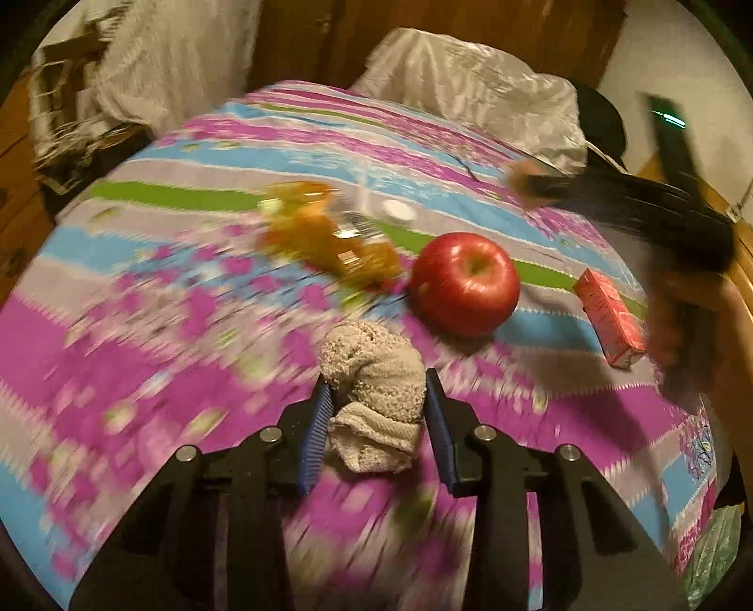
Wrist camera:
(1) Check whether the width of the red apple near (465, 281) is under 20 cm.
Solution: yes
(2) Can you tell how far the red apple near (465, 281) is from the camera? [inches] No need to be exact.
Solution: About 7 in.
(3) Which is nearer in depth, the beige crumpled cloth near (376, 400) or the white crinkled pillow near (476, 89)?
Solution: The beige crumpled cloth is in front.
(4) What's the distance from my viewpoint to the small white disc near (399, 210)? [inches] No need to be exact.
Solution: Its depth is about 12 in.
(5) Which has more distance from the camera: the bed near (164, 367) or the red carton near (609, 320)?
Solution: The red carton is further.
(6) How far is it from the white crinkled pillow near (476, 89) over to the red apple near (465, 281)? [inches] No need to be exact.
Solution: I get 58 in.
